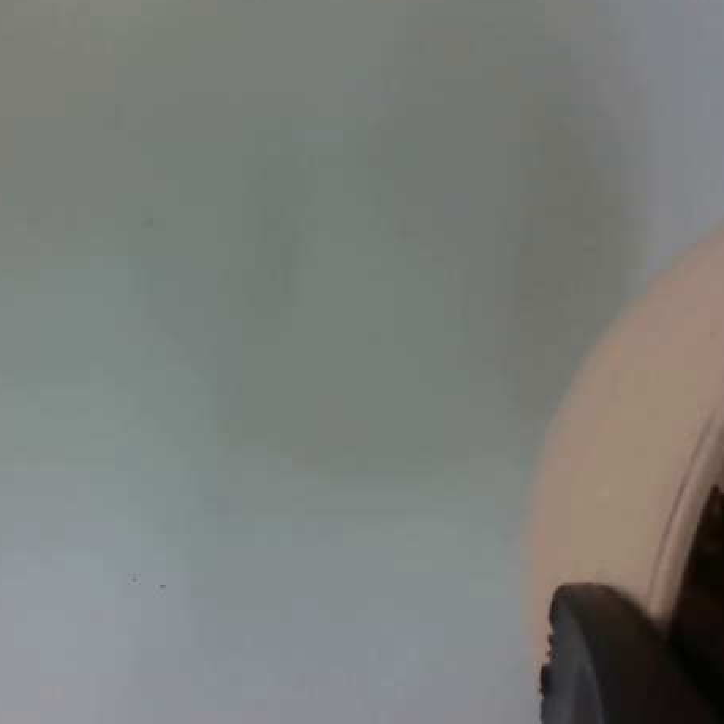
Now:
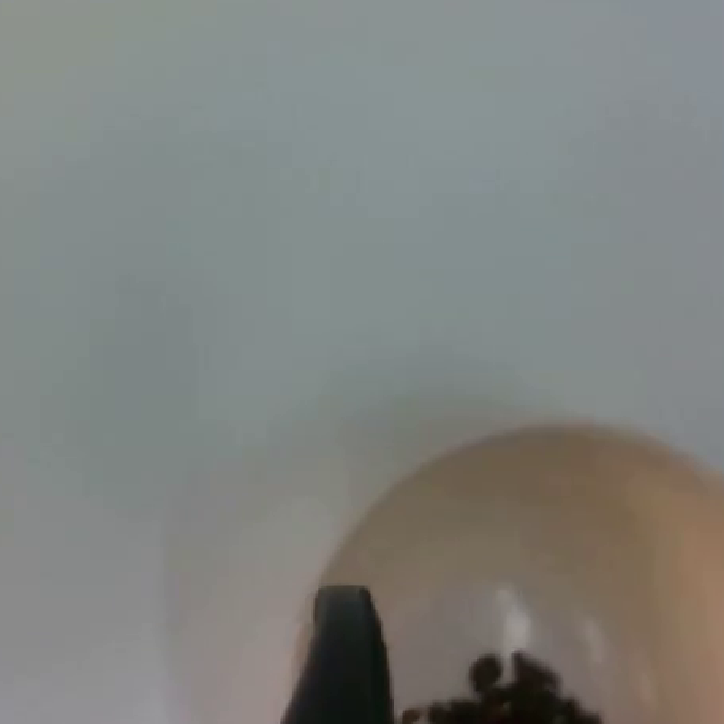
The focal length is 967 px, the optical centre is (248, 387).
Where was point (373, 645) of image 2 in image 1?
on the gripper
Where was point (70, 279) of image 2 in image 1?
out of view
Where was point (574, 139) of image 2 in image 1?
out of view
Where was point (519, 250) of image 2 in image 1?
out of view
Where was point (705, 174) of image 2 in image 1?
out of view
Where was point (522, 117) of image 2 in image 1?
out of view
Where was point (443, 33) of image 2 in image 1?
out of view
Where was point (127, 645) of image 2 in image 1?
out of view
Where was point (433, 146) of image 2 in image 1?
out of view
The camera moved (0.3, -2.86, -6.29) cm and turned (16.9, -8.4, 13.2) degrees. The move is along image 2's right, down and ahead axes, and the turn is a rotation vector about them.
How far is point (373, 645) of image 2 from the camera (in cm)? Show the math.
Same point in image 1: it moves with the camera, so can't triangulate
Depth ≈ 10.3 cm
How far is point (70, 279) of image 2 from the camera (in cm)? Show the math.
Same point in image 1: out of view, so can't triangulate
Depth ≈ 31.0 cm
